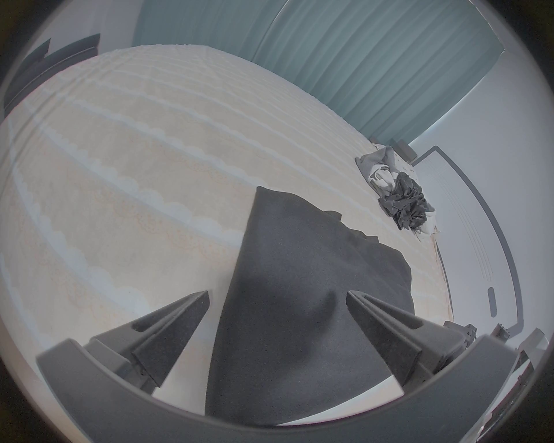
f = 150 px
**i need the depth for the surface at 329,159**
Maybe 32.1 centimetres.

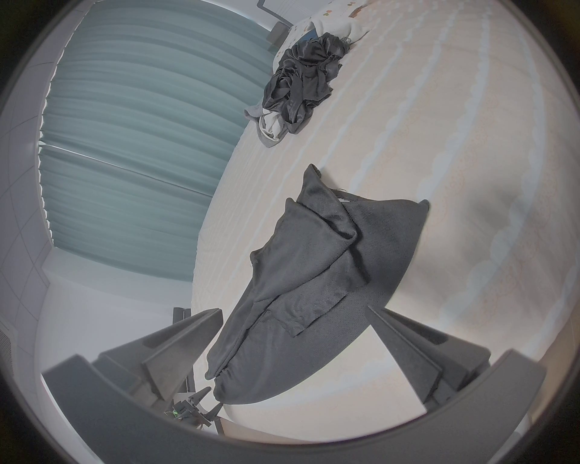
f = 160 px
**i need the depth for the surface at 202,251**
Maybe 99.9 centimetres.

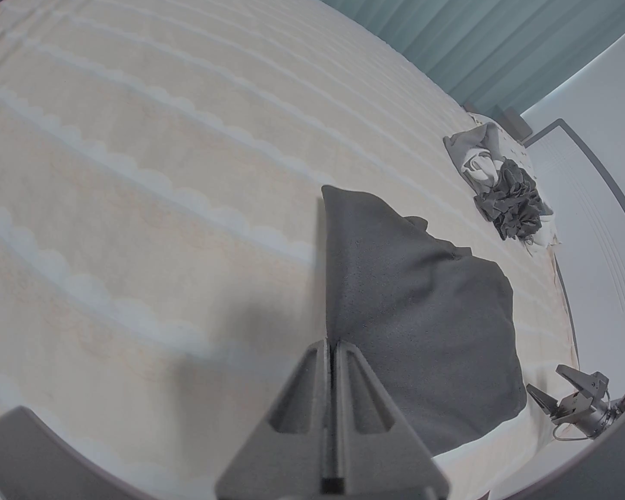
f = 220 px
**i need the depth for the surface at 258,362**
Maybe 11.8 centimetres.

